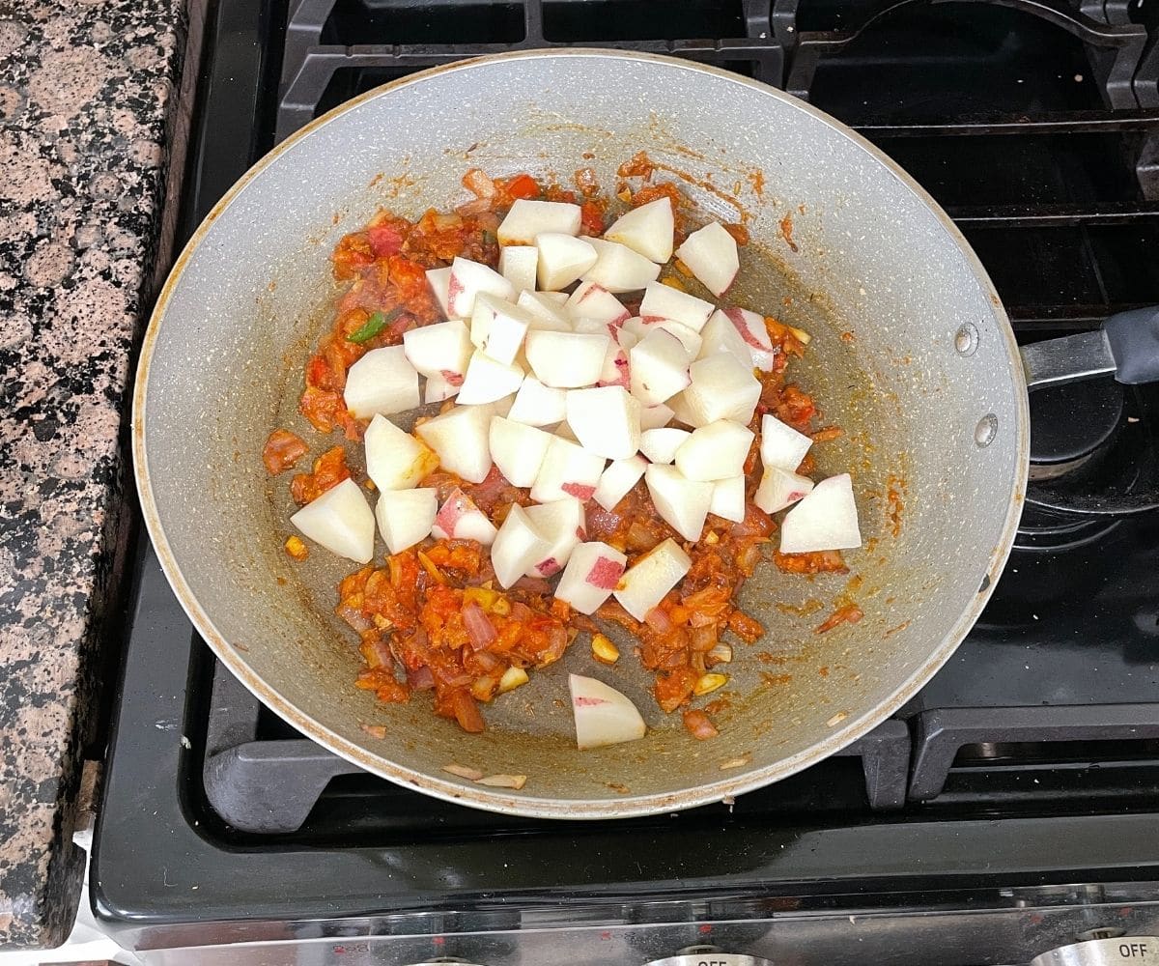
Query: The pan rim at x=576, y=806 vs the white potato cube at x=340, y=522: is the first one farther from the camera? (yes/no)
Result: no
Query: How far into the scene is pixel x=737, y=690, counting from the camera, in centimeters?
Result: 57.0 cm
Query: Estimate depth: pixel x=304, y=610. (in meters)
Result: 0.566 m
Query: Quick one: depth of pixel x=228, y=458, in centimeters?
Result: 57.7 cm
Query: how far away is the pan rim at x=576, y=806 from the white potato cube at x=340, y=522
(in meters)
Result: 0.153 m
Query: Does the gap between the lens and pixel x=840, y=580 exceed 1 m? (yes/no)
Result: no
